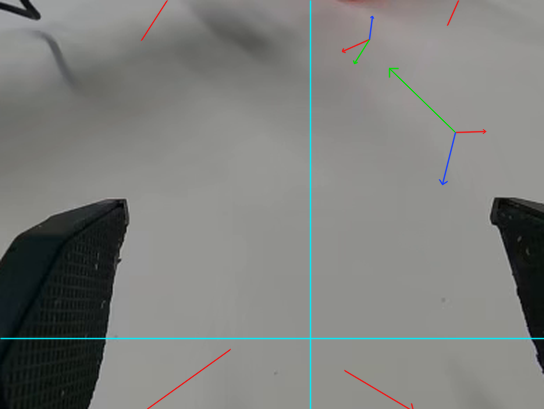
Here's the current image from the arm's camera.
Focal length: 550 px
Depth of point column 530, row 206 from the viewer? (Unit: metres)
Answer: 0.094
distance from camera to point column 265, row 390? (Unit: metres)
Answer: 0.192
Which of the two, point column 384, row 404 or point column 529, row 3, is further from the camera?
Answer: point column 529, row 3
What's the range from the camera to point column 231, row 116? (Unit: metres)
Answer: 0.307
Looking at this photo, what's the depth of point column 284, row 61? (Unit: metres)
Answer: 0.343
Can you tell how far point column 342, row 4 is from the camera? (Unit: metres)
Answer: 0.391
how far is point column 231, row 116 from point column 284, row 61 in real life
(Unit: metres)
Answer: 0.062
